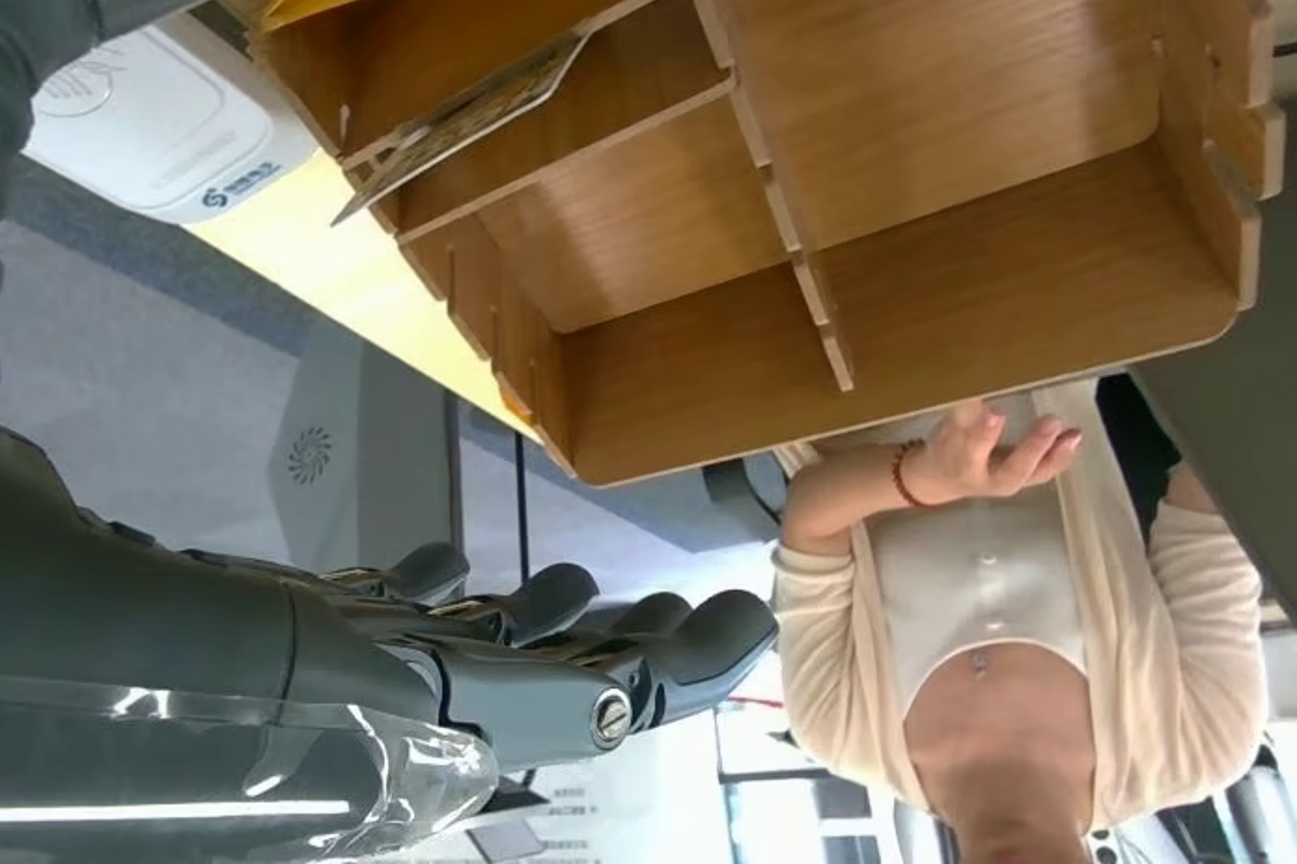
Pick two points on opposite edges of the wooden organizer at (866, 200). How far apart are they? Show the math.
Physical size ≈ 21.6 cm
Edges: (387, 225), (1256, 225)
Size in the image = 1256 − 387 = 869 px
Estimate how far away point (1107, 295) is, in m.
0.22
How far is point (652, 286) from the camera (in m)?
0.29
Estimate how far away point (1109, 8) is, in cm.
20.6
